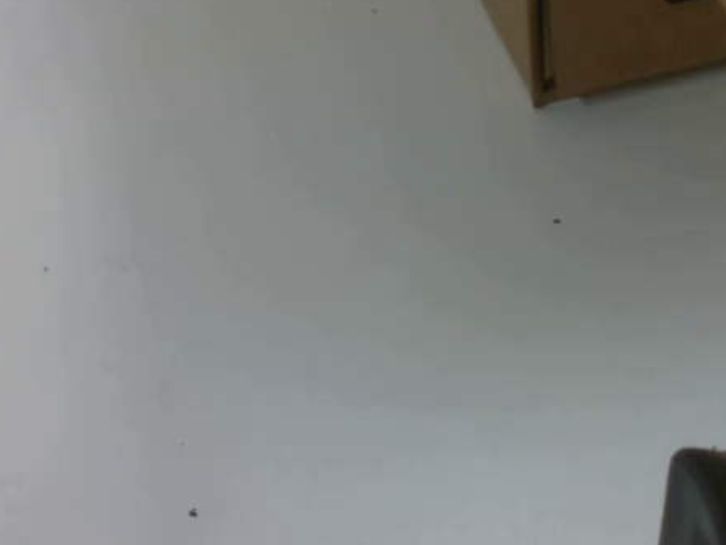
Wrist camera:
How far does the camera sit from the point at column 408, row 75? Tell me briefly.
Approximately 47.8 cm.
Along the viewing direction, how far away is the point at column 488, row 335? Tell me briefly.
33.0 cm or so.
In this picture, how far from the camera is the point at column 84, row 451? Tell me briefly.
31.8 cm.
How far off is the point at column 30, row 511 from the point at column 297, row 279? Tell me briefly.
They're about 12.4 cm apart.
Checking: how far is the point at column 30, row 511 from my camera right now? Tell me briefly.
Depth: 30.6 cm.
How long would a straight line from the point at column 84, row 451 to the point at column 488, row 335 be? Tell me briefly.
approx 13.8 cm
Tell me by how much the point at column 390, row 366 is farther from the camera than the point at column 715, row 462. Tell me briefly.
About 21.7 cm.
